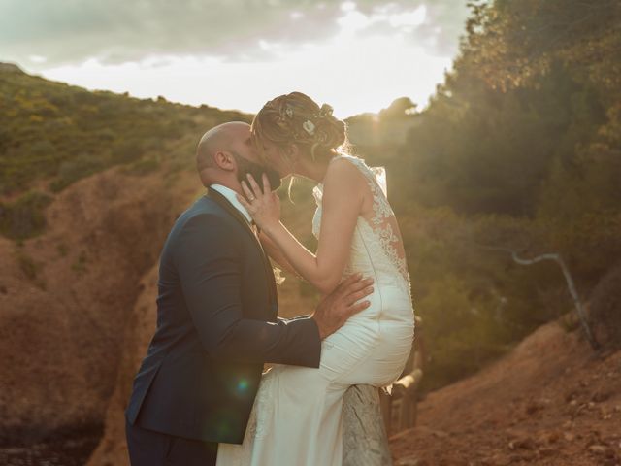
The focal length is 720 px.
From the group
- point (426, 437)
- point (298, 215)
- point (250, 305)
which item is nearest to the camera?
point (250, 305)

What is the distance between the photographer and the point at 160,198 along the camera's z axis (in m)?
28.1

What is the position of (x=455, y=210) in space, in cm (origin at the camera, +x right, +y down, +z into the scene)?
(471, -74, 2353)

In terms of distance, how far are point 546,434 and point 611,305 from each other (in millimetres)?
4893

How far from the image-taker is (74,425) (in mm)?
23484

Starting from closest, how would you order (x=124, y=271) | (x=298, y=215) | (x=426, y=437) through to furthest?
(x=426, y=437), (x=298, y=215), (x=124, y=271)

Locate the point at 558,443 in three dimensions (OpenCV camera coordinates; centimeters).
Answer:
(216, 183, 631)

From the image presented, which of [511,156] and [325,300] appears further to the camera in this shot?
[511,156]

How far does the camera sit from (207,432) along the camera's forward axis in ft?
8.14

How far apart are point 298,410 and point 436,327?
13.9 m

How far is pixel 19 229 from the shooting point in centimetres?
2691

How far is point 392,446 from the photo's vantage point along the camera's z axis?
8539 mm

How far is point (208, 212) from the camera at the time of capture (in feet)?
8.04

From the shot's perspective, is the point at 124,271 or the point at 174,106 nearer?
the point at 124,271

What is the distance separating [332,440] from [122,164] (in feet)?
99.5

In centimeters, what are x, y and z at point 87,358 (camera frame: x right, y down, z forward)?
(-777, 438, 2528)

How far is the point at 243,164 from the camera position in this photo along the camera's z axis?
2693 millimetres

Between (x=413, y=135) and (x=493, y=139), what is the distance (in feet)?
22.6

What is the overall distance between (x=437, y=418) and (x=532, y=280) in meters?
4.86

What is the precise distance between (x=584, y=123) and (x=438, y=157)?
7.56 metres

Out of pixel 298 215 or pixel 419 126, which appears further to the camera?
pixel 419 126

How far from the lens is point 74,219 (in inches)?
1093

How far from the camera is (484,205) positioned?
77.4 ft
